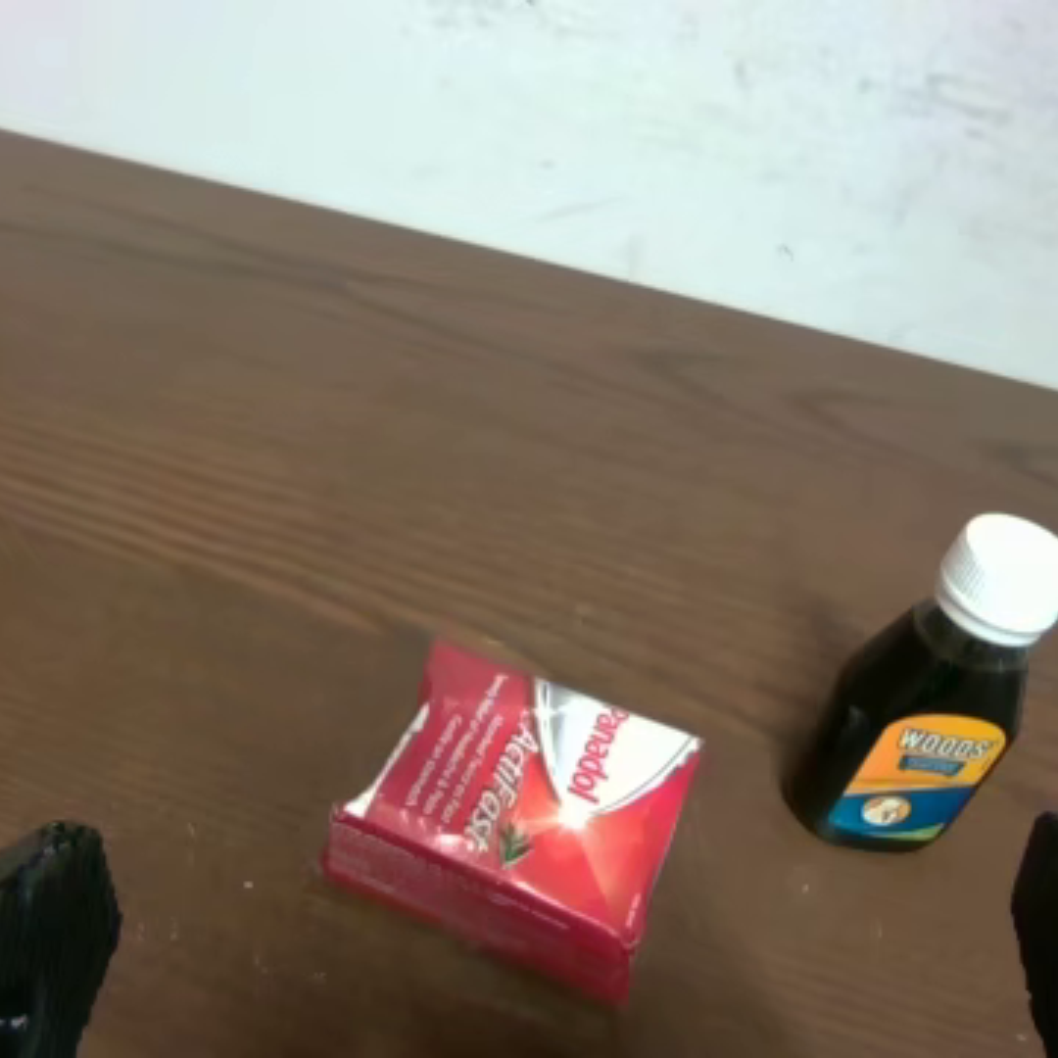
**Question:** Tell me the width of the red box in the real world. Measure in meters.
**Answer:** 0.076

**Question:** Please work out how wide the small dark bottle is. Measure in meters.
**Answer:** 0.046

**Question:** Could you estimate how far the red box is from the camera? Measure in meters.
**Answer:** 0.247

